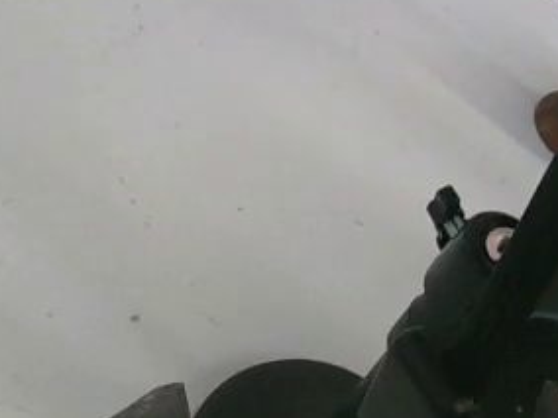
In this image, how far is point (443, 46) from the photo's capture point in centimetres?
59.2

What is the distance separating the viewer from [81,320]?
1.184 feet

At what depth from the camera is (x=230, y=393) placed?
0.344m

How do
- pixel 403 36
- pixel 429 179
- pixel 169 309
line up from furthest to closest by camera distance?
pixel 403 36 → pixel 429 179 → pixel 169 309

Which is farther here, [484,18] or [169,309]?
[484,18]

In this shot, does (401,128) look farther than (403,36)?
No

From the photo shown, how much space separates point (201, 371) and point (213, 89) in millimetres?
197

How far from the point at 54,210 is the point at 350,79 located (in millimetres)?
228

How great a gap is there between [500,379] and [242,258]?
0.258m

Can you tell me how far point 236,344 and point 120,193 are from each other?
0.105 metres

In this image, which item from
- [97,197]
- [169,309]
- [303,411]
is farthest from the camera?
[97,197]

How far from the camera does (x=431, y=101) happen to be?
1.780ft

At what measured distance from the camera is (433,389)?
0.514 feet

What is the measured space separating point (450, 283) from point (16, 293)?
0.231 m

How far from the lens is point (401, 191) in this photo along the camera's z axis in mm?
475

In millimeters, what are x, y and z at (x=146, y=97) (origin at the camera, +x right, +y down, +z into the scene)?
(-76, -64, 467)

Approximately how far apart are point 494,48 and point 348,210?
244mm

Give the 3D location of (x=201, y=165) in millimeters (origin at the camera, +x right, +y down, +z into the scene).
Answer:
(-42, -23, 445)

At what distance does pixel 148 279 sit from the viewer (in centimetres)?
38.5

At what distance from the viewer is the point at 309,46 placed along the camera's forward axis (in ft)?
1.787

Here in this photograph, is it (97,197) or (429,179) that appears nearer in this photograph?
(97,197)

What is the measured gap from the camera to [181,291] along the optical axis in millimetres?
386

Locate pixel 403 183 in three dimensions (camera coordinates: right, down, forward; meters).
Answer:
(0.078, -0.016, 0.480)
